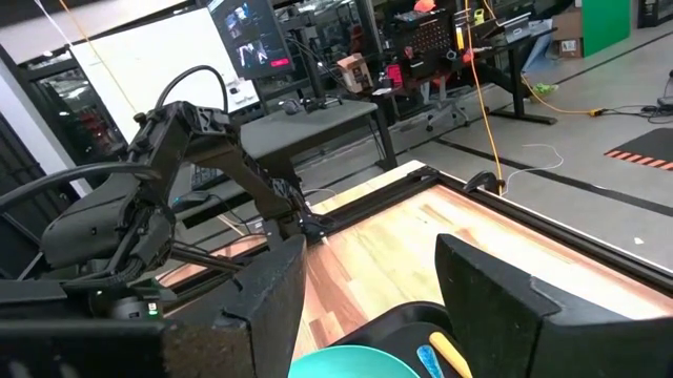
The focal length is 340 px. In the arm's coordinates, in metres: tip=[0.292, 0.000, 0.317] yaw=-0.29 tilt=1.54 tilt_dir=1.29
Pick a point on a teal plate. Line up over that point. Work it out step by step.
Teal plate: pixel (347, 361)
Spot straight below the gripper: below the picture
Error right in the picture ~ -0.103 m
Error up in the picture ~ 0.224 m
Picture right, in the arm's axes = (cos(yaw), sin(yaw)) = (cos(-0.29), sin(-0.29)) = (0.958, -0.286)
Picture up, in the arm's axes = (-sin(yaw), cos(yaw)) = (0.286, 0.958)
Move = error right * picture right + error up * picture up = -0.103 * (0.958, -0.286) + 0.224 * (0.286, 0.958) = (-0.035, 0.244) m
Target = tip + move = (0.292, 0.000) + (-0.035, 0.244) = (0.257, 0.244) m
Distance to move = sqrt((-0.035)**2 + 0.244**2) = 0.246 m
Lined up to begin with (within 0.02 m)? 0.246 >= 0.02, so no
